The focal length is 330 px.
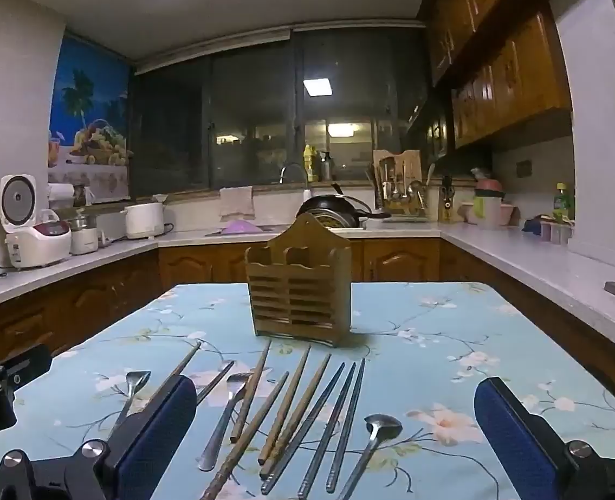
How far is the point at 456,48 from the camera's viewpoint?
51.44 inches

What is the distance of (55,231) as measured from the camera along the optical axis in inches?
43.92

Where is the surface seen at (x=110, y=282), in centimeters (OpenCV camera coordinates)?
(-85.4, 12.0, 126.3)

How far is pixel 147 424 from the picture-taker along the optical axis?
0.074 m

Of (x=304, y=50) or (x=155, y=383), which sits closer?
(x=155, y=383)

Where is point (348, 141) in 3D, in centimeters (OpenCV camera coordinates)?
(25.4, -71.0, 208.7)

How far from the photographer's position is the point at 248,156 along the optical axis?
220.1 centimetres

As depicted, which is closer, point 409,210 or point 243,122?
point 409,210

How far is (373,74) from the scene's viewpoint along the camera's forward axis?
78.75 inches

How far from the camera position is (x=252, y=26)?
77.11 inches

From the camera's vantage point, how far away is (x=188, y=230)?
6.875 feet

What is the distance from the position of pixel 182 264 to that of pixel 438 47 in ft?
6.149

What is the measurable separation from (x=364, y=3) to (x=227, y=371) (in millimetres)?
2224

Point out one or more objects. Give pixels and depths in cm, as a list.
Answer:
- long spoon (353, 479): 20.7 cm

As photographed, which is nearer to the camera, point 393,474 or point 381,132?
point 393,474

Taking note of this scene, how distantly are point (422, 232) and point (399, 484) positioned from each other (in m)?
1.315

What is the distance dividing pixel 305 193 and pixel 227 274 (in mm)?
656

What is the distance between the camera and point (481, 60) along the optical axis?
4.176 ft
